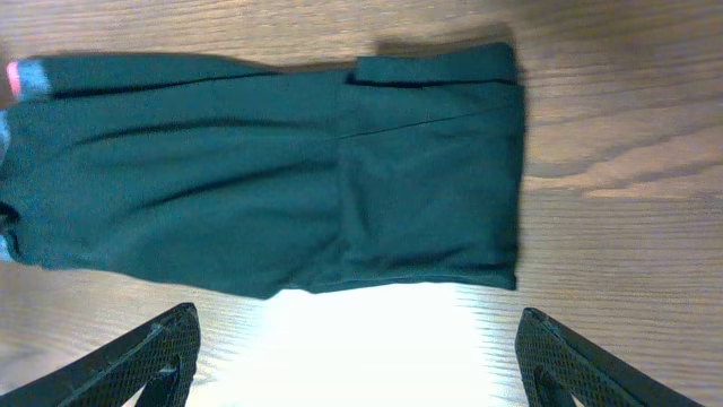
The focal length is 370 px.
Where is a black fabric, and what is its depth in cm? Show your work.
Pixel: (209, 173)
Endpoints: (259, 68), (266, 296)
Size in pixels = √((266 − 259)² + (296 − 68)²) = 228 px
Physical size ≈ 19.7 cm
Depth = focal length × physical size / size in pixels = 370 × 19.7 / 228 = 32.0 cm
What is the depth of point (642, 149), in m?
0.247
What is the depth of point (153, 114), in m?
0.331
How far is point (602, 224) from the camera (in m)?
0.256
